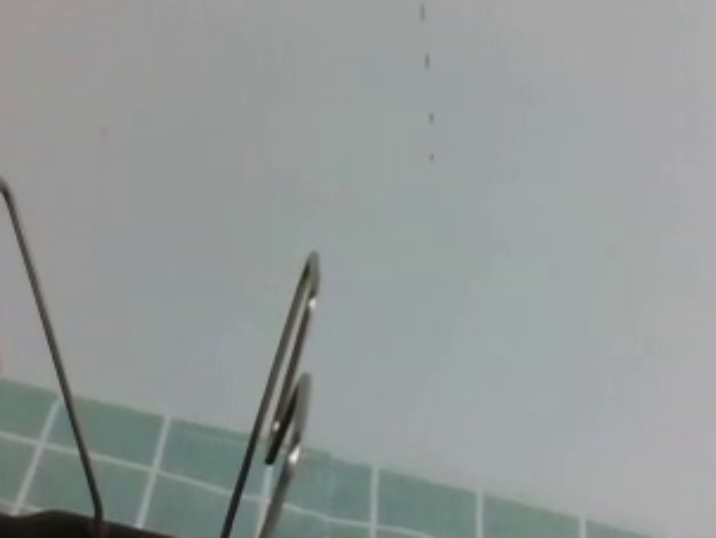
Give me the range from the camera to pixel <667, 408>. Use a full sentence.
Pixel <667, 408> has a depth from the camera of 62.9 centimetres.

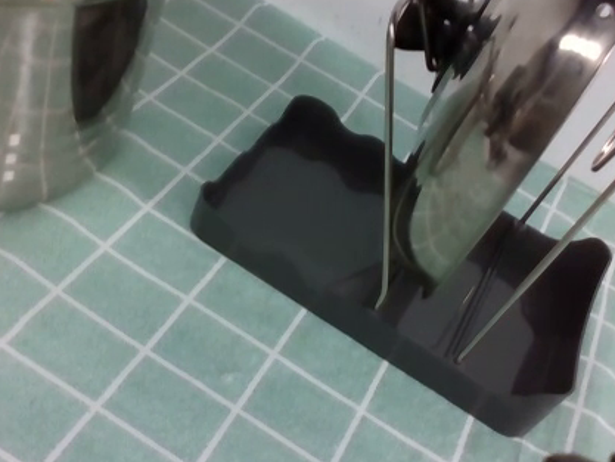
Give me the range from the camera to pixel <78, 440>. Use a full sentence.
Pixel <78, 440> has a depth from the camera of 34.4 centimetres.

